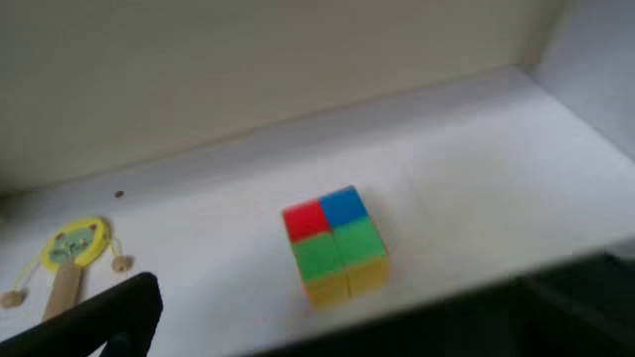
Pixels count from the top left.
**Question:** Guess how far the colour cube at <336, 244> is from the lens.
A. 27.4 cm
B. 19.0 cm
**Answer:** B

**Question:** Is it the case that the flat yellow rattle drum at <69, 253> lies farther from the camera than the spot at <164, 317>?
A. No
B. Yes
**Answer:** B

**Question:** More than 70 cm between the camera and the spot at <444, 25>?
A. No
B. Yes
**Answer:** A

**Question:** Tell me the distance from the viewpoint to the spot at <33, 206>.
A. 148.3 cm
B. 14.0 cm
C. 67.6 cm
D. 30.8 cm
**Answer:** D

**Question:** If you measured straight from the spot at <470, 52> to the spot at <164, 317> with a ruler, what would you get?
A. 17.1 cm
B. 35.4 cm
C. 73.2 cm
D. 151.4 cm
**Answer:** B

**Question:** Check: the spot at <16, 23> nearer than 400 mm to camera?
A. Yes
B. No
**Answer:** A

